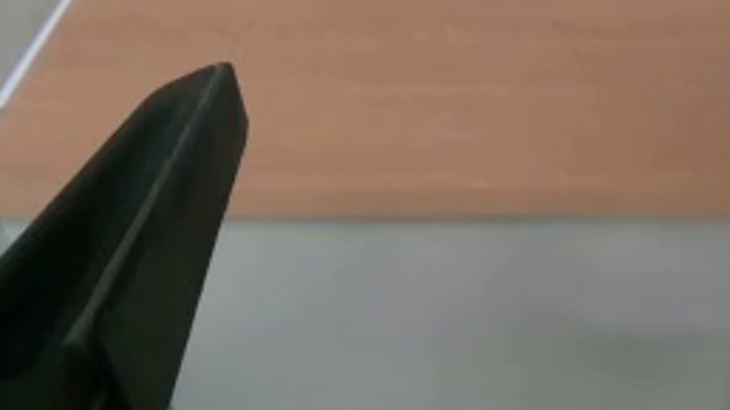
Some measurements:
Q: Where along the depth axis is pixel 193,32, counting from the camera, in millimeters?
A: Looking through the camera, pixel 193,32 is about 491mm away.
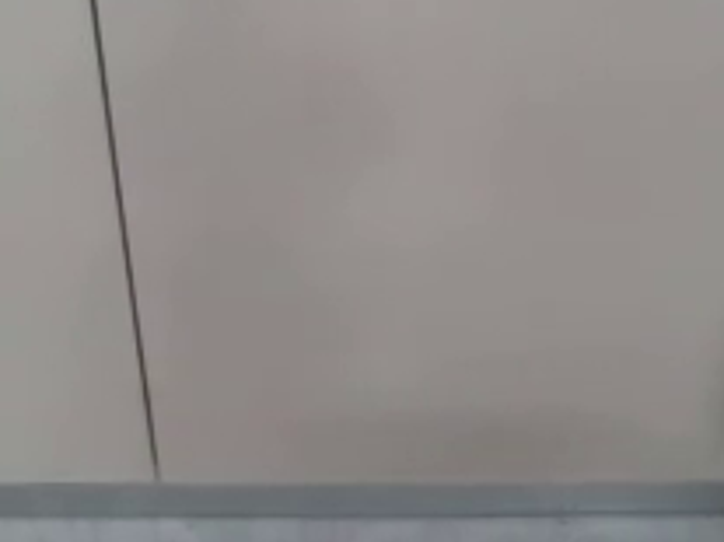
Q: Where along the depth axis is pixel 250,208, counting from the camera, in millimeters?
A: Looking through the camera, pixel 250,208 is about 617mm away.
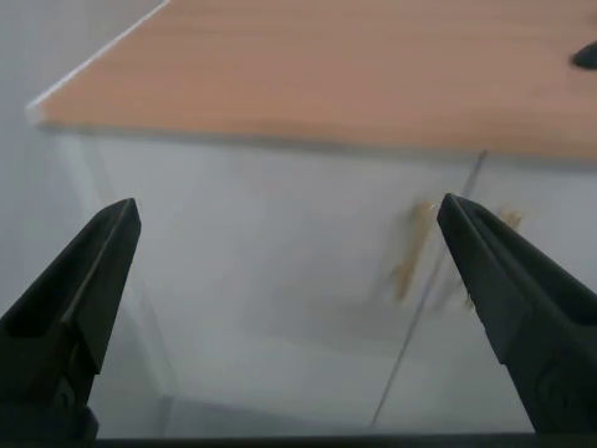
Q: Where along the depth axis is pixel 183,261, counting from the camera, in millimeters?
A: Looking through the camera, pixel 183,261 is about 524mm away.
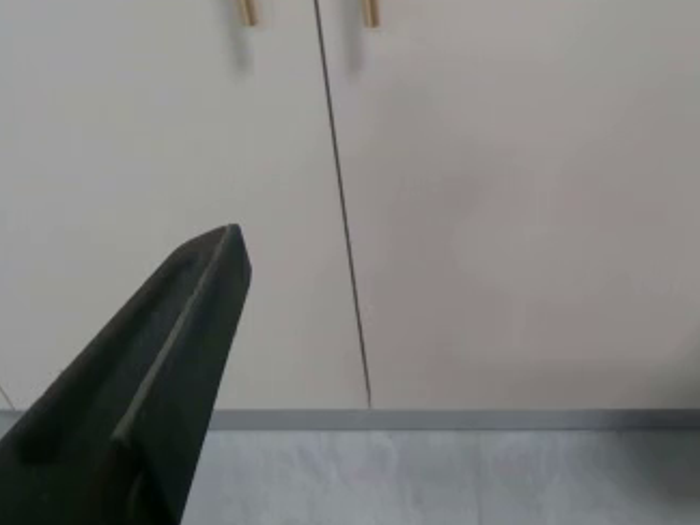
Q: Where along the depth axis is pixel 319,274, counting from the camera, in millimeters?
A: Looking through the camera, pixel 319,274 is about 657mm away.
